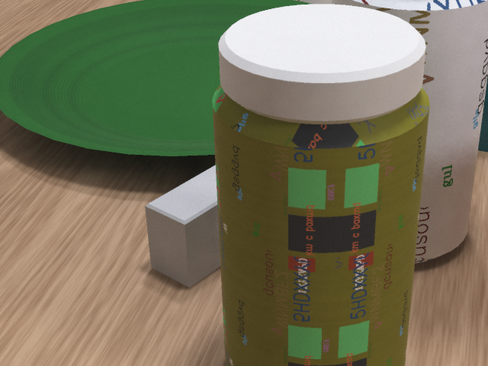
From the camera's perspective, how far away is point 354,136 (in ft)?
0.746

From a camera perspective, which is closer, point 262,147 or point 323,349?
point 262,147

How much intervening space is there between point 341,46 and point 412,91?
2.3 cm

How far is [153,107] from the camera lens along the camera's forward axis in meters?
0.493

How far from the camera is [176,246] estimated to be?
13.44 inches

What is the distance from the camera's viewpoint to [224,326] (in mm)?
291

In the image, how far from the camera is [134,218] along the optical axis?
396 mm

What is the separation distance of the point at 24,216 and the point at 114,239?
0.167 feet

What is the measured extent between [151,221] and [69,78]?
0.678 ft

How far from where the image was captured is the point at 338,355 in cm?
26.4

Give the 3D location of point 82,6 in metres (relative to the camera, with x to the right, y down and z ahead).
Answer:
(-0.129, -0.141, 0.668)

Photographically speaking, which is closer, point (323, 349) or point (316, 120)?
point (316, 120)

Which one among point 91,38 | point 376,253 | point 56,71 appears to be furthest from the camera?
point 91,38

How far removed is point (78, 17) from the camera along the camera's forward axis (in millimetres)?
577

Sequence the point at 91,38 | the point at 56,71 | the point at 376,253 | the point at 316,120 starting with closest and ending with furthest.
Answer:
the point at 316,120, the point at 376,253, the point at 56,71, the point at 91,38

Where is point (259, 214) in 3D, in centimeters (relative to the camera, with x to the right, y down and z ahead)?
(0.5, 0.9, 24.4)

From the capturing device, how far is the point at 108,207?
405mm

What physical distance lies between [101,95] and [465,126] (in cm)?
25.3

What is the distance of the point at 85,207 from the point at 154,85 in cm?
13.6

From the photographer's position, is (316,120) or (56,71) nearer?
(316,120)

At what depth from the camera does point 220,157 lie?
25.1 cm

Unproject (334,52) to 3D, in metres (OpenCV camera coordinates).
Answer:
(0.025, -0.036, 0.232)

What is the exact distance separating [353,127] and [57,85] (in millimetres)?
320
